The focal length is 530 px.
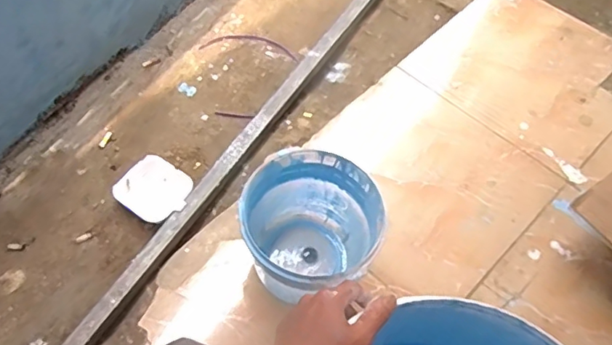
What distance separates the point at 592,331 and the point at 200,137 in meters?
0.760

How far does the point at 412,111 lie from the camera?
1.142 metres

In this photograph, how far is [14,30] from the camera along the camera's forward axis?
0.861 metres

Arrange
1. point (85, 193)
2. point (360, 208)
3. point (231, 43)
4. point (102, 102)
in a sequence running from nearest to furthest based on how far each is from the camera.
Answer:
1. point (360, 208)
2. point (85, 193)
3. point (102, 102)
4. point (231, 43)

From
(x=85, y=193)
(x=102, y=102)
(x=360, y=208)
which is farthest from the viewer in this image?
(x=102, y=102)

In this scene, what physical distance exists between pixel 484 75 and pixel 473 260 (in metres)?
0.434

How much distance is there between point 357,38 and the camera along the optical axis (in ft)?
4.130

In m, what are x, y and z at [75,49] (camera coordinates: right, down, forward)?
(-0.465, -0.248, 1.011)

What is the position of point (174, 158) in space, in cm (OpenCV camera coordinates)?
(-26.7, -2.9, 104.8)

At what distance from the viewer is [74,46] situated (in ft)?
3.301

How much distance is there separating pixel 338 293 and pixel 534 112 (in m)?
0.792

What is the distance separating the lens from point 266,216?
964 mm

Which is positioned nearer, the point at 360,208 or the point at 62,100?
the point at 360,208

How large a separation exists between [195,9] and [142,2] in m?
0.185

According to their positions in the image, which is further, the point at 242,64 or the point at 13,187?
the point at 242,64

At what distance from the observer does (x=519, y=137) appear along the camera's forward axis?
1126 millimetres

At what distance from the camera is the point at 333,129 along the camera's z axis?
1093 millimetres

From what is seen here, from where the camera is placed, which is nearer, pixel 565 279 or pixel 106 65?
pixel 565 279

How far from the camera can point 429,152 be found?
1.090 m

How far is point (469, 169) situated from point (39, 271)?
82.1cm

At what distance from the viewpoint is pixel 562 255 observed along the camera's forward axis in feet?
3.312

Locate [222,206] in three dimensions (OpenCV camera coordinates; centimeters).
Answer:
(-16.5, 6.4, 101.3)

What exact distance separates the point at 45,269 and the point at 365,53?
0.818 m
